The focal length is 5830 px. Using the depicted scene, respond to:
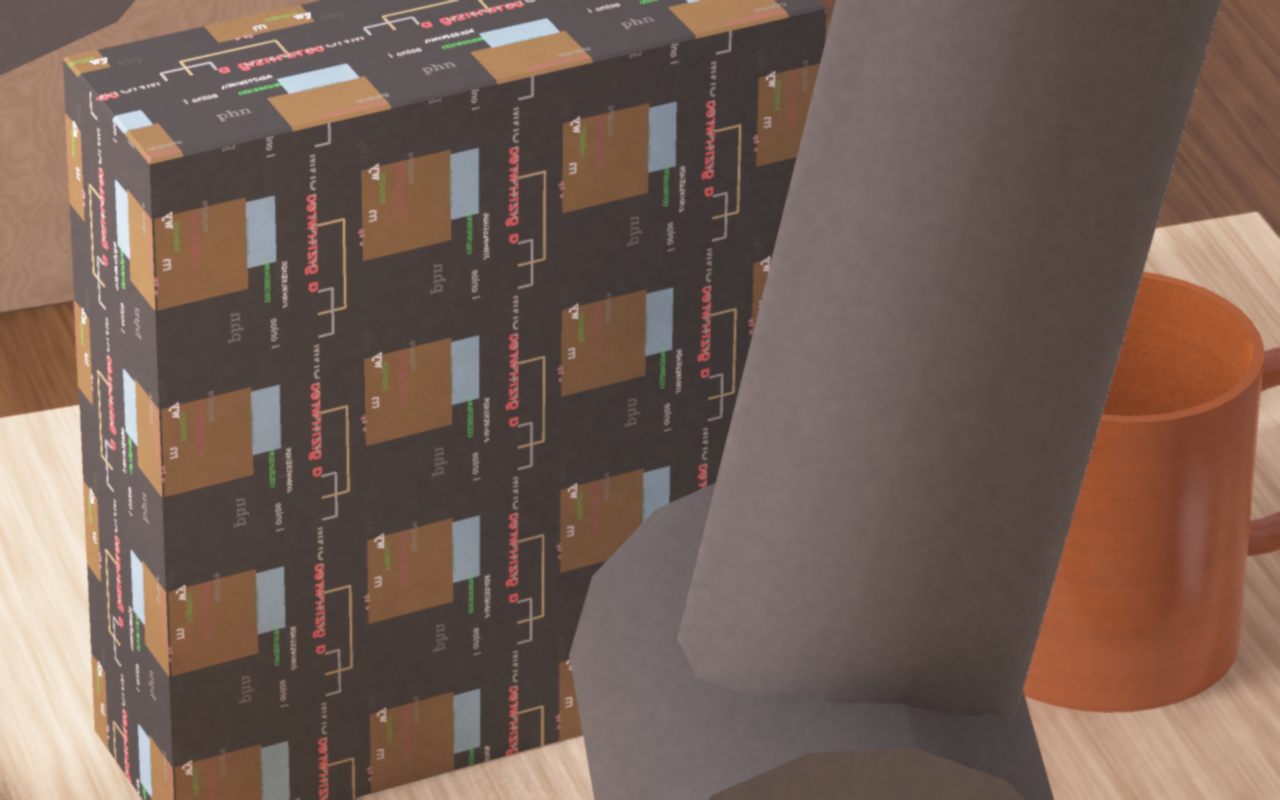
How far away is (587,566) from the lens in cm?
149.0

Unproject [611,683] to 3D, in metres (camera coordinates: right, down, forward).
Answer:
(-0.007, 0.065, 1.336)

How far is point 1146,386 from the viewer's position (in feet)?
5.114

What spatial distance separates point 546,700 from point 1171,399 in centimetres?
19.0

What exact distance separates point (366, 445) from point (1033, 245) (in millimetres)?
267

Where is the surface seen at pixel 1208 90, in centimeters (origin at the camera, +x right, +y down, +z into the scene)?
(31.6, -17.2, 324.4)

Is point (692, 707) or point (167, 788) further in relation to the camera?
point (167, 788)

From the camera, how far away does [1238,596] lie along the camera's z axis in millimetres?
1538

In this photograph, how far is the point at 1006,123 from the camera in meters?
1.207

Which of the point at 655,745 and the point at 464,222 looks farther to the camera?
the point at 464,222

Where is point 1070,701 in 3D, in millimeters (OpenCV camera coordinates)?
(113, 79, 1531)

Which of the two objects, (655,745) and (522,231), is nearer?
(655,745)

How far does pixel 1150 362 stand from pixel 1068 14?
371 millimetres

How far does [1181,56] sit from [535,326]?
27.3cm

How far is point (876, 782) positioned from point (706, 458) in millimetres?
230

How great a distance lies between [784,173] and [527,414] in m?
0.088

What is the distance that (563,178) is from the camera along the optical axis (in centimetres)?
142.4

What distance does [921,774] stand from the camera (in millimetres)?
1273

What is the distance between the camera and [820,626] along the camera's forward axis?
1.276 metres

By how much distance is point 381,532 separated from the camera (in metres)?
1.454

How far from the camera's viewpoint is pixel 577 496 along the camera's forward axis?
4.846 ft
